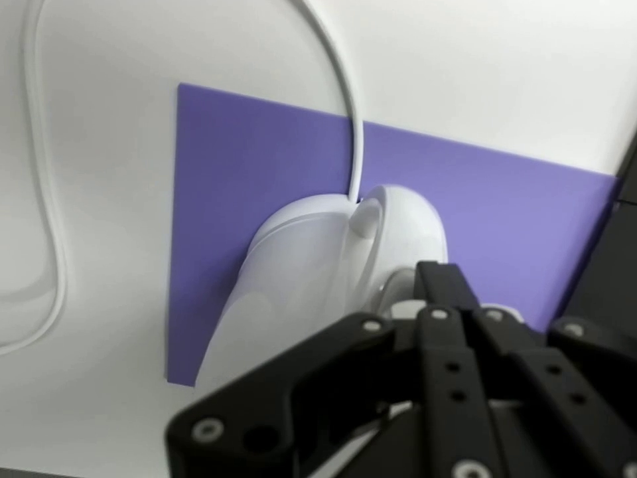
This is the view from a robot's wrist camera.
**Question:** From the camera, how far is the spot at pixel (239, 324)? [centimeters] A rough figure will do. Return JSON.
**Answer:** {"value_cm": 25}

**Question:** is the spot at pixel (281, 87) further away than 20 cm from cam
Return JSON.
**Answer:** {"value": true}

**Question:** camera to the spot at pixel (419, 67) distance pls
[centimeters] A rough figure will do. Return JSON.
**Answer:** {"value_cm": 29}

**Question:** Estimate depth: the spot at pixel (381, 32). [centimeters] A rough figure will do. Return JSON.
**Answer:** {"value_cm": 29}

